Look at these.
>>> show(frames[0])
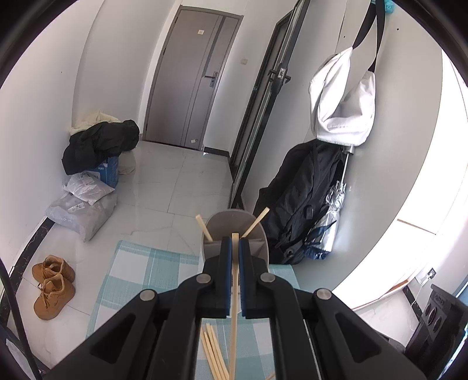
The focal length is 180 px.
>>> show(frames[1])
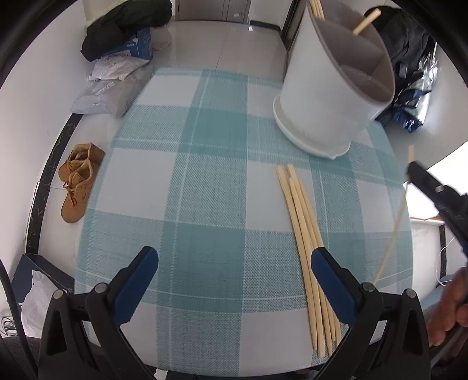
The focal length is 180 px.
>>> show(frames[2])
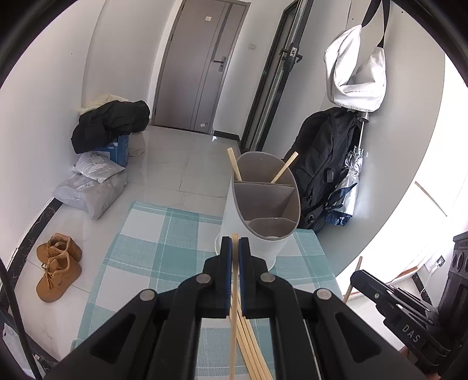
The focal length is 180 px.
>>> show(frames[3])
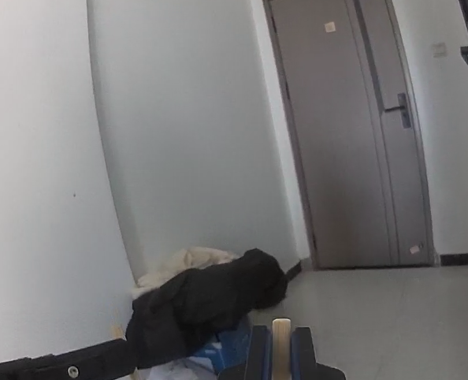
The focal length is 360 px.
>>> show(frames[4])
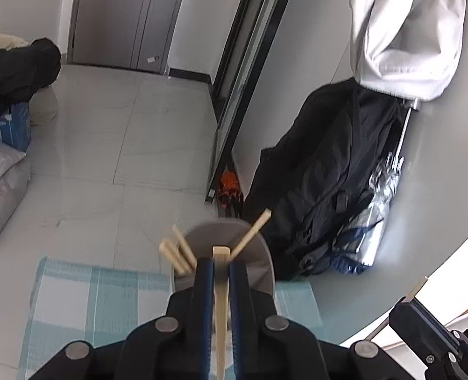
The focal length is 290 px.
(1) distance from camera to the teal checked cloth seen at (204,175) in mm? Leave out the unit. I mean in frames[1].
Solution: 170
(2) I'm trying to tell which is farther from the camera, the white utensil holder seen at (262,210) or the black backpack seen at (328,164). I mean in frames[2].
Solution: black backpack
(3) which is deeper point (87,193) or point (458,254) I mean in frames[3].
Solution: point (458,254)
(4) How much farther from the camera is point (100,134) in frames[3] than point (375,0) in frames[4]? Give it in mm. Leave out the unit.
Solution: 901
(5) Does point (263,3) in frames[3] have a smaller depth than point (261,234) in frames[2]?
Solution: no
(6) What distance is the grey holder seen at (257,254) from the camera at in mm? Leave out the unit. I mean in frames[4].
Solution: 310
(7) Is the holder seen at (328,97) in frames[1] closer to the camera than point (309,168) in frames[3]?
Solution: yes
